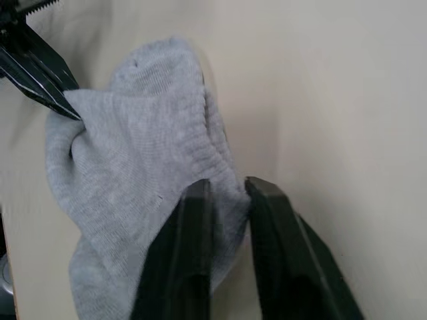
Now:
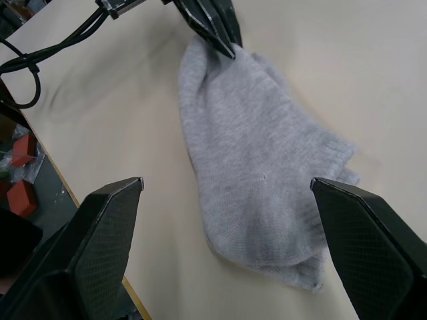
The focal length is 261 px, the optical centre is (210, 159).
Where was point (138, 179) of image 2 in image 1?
on the gripper
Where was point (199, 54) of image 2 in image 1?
moved
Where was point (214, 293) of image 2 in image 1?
out of view
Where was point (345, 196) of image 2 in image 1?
on the gripper
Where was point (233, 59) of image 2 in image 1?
moved
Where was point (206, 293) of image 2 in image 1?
out of view
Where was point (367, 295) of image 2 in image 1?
on the gripper
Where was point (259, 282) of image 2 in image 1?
out of view
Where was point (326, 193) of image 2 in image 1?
on the gripper
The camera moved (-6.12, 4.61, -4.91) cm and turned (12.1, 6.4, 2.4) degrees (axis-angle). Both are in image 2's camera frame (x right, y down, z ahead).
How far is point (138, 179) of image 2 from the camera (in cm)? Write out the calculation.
Same point in image 1: it moves with the camera, so can't triangulate
Depth ≈ 9.9 cm
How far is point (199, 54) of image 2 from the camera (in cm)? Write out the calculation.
Same point in image 1: it moved, so can't triangulate
Depth ≈ 20.1 cm
